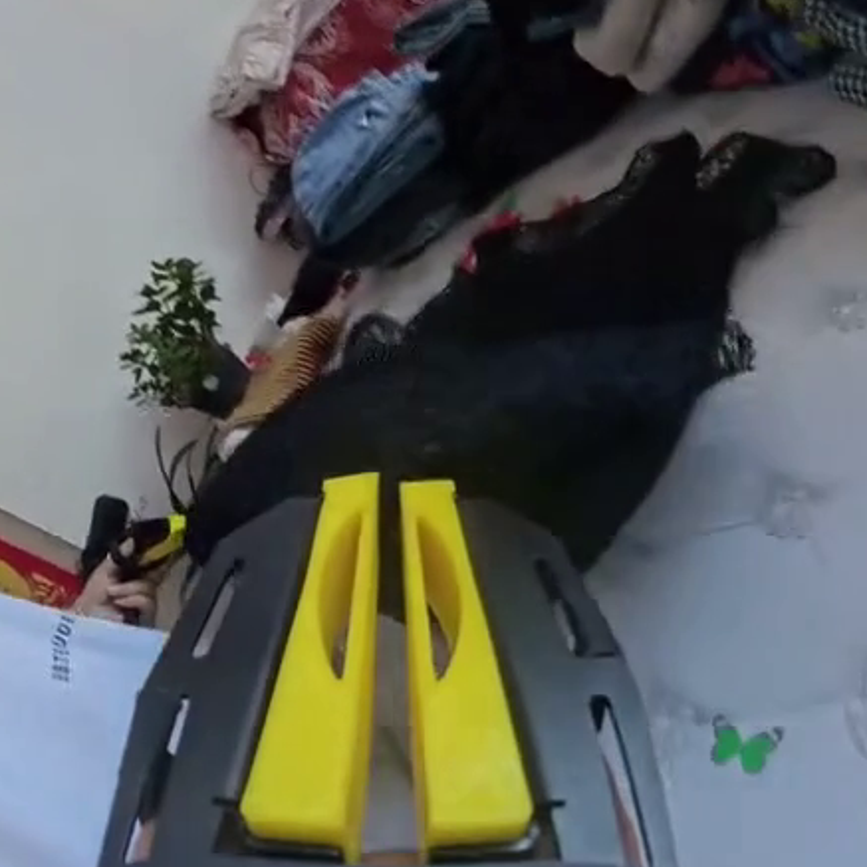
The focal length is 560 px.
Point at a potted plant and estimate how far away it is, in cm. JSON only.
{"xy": [173, 356], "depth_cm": 150.2}
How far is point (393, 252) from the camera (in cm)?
114.1
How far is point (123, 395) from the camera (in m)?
1.907
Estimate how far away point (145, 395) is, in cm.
165.8
